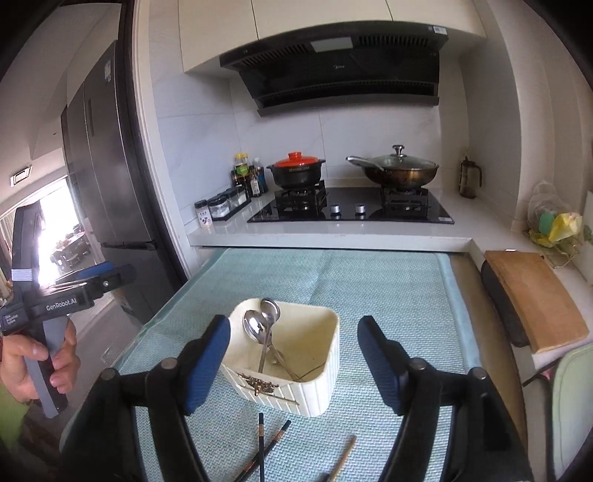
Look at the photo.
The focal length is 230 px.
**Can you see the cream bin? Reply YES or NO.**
YES

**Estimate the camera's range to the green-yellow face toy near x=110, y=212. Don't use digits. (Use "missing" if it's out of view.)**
missing

